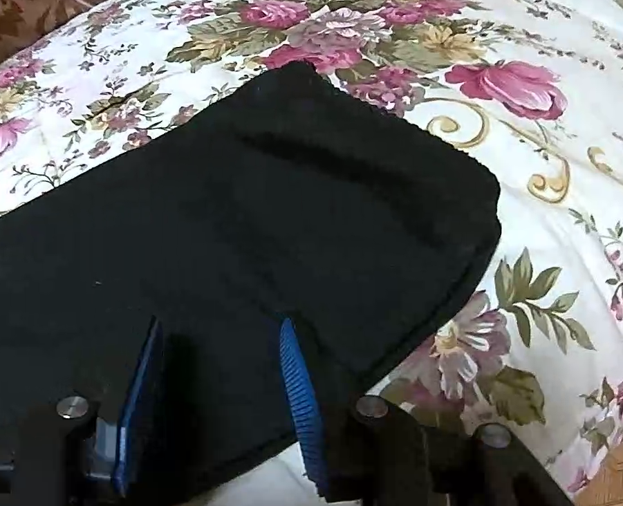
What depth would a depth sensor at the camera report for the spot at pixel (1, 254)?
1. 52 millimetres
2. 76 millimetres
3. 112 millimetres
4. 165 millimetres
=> 4
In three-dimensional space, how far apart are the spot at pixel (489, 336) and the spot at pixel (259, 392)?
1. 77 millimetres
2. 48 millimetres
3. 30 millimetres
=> 1
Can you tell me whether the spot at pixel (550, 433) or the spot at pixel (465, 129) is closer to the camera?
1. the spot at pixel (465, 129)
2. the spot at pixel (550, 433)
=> 2
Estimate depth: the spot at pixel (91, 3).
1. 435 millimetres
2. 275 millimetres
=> 1
